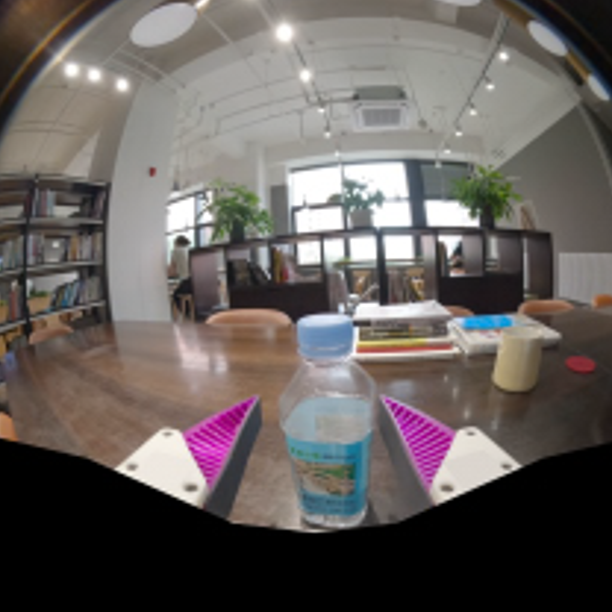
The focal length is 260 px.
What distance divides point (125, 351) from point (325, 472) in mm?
789

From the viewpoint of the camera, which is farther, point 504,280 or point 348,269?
point 348,269

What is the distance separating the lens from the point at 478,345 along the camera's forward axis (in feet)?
1.484

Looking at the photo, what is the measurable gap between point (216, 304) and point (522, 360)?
2359 mm

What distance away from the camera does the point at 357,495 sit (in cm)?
13.7

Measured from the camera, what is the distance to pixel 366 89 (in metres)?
2.438

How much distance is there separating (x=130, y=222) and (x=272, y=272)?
2.039 m

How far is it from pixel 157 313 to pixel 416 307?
3186 millimetres

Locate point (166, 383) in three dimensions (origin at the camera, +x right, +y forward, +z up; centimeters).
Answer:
(-28.2, 44.6, -15.8)

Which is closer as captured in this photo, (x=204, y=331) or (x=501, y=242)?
(x=204, y=331)

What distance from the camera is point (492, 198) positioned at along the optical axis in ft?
4.508

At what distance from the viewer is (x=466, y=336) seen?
19.64 inches

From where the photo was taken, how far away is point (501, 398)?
278mm

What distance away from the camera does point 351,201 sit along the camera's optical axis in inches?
71.49

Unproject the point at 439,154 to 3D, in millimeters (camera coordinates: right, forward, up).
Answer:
(3110, 4638, 3544)

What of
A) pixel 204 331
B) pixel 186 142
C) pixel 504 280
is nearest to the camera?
pixel 204 331

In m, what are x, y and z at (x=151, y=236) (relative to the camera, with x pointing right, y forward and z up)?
(-1.981, 2.768, 0.864)

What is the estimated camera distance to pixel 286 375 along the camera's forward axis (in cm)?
48.7

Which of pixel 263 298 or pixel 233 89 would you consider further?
pixel 233 89

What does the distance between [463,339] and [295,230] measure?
6.028m

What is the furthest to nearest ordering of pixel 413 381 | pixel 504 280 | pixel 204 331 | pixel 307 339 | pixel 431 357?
1. pixel 504 280
2. pixel 204 331
3. pixel 431 357
4. pixel 413 381
5. pixel 307 339

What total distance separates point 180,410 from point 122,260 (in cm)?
277.1

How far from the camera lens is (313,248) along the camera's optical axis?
21.075 ft
